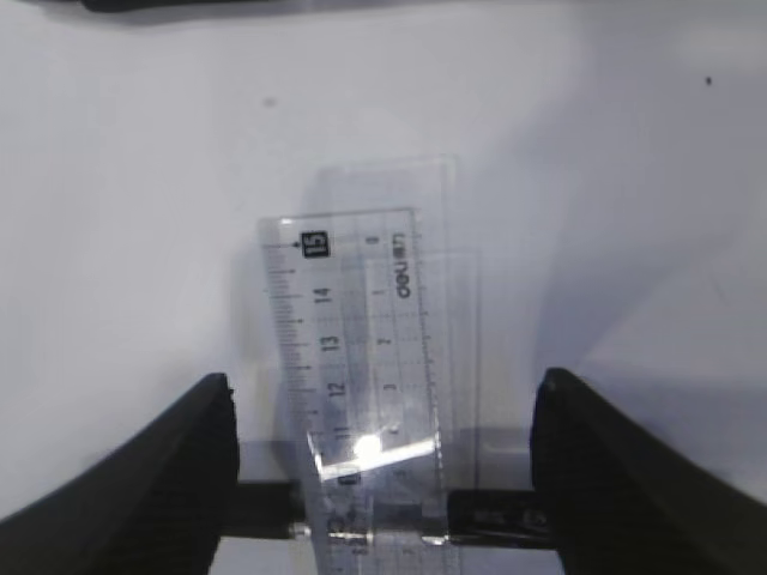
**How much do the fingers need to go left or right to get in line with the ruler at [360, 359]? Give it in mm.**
Close to 4 millimetres left.

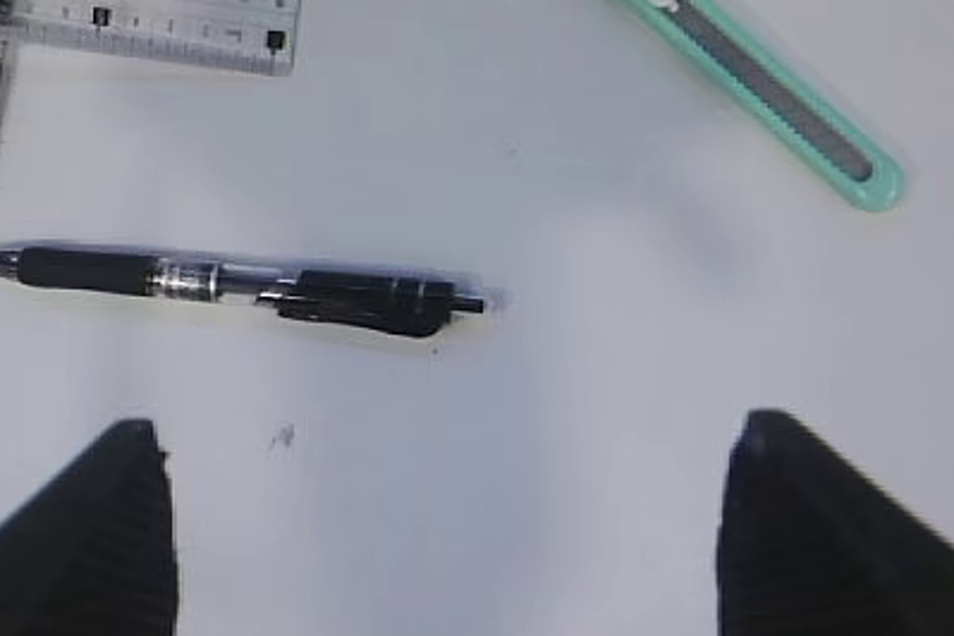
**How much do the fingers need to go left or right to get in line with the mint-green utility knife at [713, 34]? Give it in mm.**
Close to 77 millimetres right.

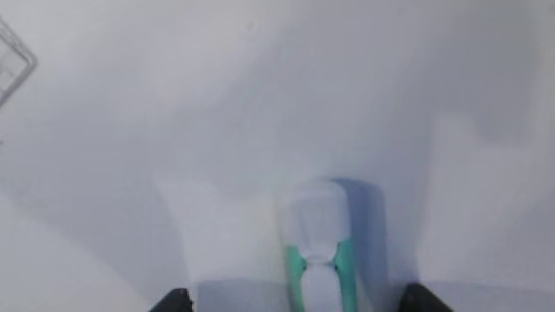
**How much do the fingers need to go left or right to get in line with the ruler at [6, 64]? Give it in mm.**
Close to 66 millimetres left.

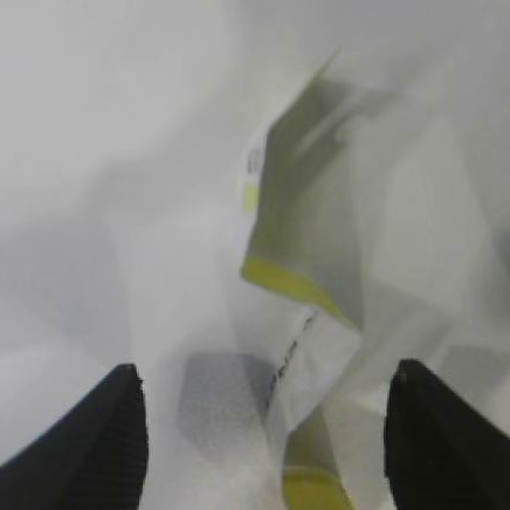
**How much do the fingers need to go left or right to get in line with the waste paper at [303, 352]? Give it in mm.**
Close to 10 millimetres right.

